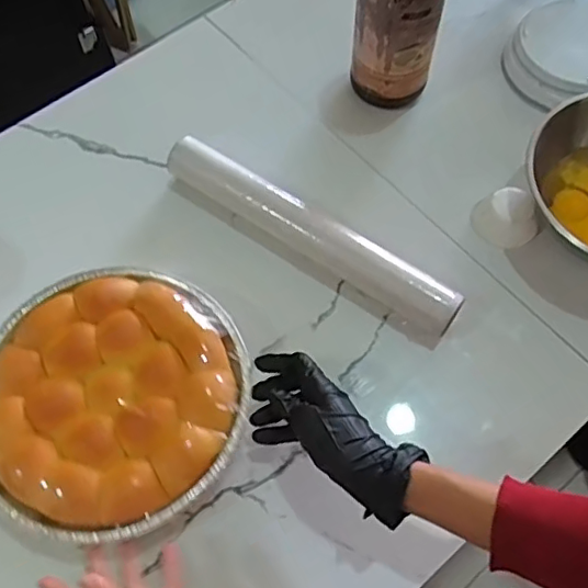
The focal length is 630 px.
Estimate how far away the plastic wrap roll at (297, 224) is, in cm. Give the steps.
Edge pixels: (170, 151), (454, 319)
True size ~ 31.0 cm
Apparent size = sqrt((454 - 170)**2 + (319 - 151)**2) = 330 px
Depth = focal length * true size / apparent size = 630 * 31.0 / 330 = 59.2 cm
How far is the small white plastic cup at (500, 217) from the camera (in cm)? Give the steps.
Edge pixels: (470, 219), (537, 219)
True size ~ 6.5 cm
Apparent size = 537 - 470 = 67 px
Depth = focal length * true size / apparent size = 630 * 6.5 / 67 = 61.1 cm
